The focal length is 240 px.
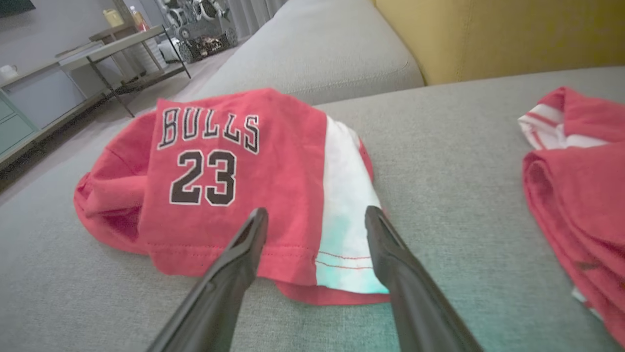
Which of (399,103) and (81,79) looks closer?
(399,103)

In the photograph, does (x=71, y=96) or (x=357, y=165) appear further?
(x=71, y=96)

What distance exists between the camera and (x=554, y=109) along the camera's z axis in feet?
0.544

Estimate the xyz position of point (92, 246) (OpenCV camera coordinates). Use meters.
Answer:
(-0.200, 0.046, 0.212)

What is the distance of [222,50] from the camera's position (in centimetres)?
281.6

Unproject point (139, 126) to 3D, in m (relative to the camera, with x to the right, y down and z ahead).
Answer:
(-0.133, -0.053, 0.181)

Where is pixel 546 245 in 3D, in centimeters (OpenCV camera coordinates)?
(12.4, 2.6, 12.4)

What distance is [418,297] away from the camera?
0.217 ft

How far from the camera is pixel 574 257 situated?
11.0 centimetres

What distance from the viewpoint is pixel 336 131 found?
17.2cm

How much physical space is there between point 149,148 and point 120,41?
214.7cm

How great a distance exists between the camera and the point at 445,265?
0.129 meters

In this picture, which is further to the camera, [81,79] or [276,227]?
[81,79]

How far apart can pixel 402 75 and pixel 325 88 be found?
15.3cm

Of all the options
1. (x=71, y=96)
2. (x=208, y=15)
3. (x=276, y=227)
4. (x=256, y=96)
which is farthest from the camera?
(x=208, y=15)

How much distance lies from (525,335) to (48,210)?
1.532 ft

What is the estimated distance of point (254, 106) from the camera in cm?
15.2

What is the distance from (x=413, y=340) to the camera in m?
0.061

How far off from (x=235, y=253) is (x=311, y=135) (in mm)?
108

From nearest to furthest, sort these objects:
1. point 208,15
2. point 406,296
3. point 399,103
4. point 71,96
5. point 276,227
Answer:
point 406,296, point 276,227, point 399,103, point 71,96, point 208,15

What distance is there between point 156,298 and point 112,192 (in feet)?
0.244

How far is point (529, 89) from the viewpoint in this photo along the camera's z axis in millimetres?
245

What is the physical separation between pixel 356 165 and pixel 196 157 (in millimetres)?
97
